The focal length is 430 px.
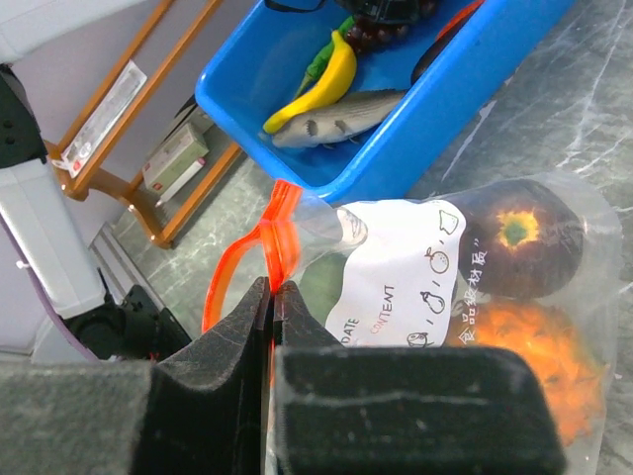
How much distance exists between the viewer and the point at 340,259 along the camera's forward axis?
136 millimetres

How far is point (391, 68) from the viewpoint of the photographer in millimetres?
537

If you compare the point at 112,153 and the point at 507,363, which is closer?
the point at 507,363

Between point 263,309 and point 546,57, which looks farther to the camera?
point 546,57

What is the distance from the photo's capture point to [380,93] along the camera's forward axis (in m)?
0.51

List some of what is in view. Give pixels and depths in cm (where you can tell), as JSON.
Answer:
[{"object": "banana", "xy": [323, 83], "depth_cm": 54.1}, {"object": "clear zip-top bag", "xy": [479, 287]}, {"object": "fish", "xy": [350, 113], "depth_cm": 50.7}]

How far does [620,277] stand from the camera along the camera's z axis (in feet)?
1.13

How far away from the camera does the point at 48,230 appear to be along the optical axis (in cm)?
40.1

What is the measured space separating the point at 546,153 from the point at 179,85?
0.54 meters

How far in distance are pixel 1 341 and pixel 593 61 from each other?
38.91 inches

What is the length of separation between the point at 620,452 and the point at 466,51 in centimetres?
31.4

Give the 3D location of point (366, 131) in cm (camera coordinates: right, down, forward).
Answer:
(5.9, -12.7, 51.7)

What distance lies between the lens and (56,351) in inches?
28.47

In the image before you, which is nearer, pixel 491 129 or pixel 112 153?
pixel 491 129

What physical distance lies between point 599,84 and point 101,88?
24.68 inches

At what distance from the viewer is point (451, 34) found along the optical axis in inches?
17.85

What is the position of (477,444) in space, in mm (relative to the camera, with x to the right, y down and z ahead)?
(11, 15, 31)

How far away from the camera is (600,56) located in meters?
0.41
